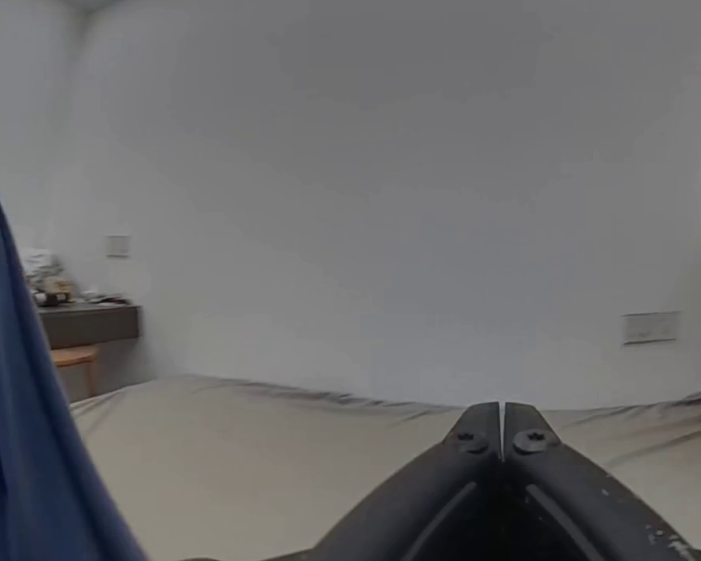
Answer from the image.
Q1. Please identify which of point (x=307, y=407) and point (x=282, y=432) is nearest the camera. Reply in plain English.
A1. Point (x=282, y=432) is nearer.

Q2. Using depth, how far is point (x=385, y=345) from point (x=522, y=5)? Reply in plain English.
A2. I'd say 1.27 m.

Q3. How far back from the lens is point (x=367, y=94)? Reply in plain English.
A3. Looks like 1.50 m.

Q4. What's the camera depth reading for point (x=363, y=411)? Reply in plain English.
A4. Somewhere near 1.42 m.

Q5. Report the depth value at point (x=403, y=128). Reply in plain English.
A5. Looks like 1.45 m.

